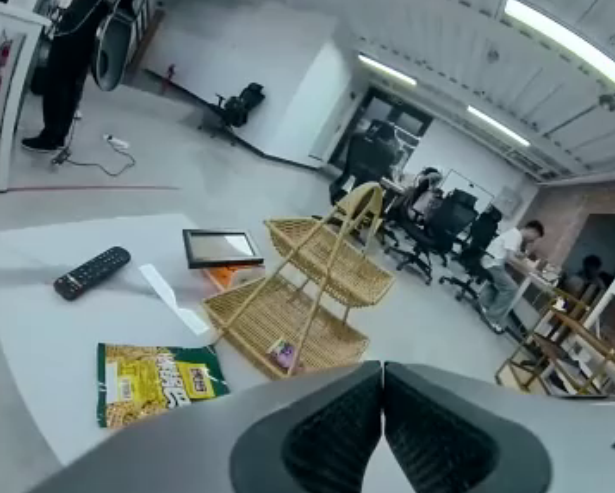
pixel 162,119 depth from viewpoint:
11.3 feet
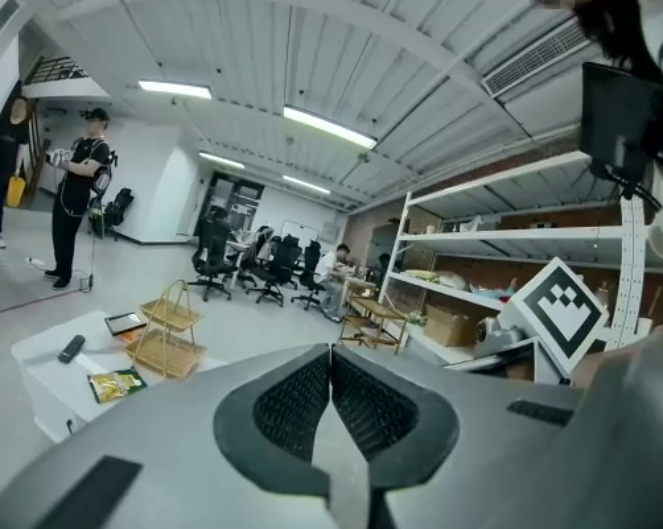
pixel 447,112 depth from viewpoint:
5.5 feet
